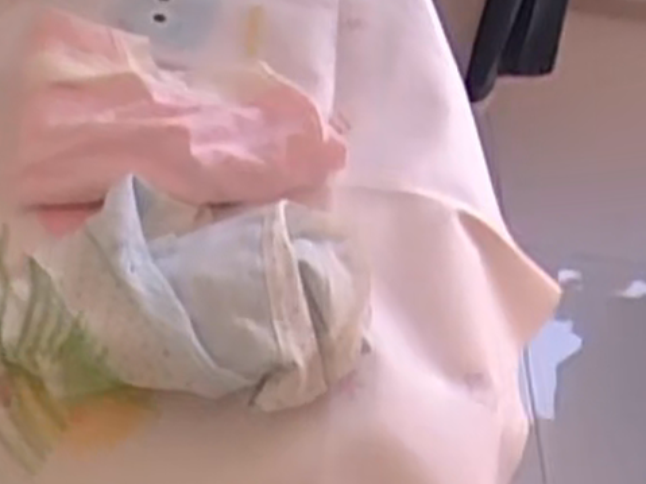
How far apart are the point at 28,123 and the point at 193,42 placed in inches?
4.93

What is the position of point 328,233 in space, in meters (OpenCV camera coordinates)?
(0.002, -0.004, 0.485)

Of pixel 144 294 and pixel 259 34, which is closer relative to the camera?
pixel 144 294

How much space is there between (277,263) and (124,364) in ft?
0.25

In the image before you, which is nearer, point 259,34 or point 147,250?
point 147,250

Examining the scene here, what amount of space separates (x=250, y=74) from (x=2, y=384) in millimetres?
274

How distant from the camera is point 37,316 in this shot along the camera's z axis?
14.29 inches

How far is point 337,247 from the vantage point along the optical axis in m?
0.47

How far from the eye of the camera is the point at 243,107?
21.49 inches

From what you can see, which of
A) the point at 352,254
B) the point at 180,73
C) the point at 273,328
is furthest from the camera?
the point at 180,73

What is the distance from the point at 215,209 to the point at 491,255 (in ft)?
0.45

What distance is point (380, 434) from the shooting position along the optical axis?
452mm

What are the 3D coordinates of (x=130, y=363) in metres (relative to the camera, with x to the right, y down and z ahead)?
(-0.078, 0.049, 0.430)

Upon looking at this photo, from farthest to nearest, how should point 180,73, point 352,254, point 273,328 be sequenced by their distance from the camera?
point 180,73 > point 352,254 > point 273,328

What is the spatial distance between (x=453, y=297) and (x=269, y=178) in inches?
3.99

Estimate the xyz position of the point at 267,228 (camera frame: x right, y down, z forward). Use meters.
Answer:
(-0.024, -0.006, 0.466)

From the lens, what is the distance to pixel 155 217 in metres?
0.50

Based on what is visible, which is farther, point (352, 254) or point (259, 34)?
point (259, 34)

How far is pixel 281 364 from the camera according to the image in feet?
1.39

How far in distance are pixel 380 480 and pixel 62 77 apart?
24.9 centimetres

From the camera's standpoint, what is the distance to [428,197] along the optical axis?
0.53 metres

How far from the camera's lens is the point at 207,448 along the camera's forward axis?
0.43m

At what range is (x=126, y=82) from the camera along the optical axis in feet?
1.74
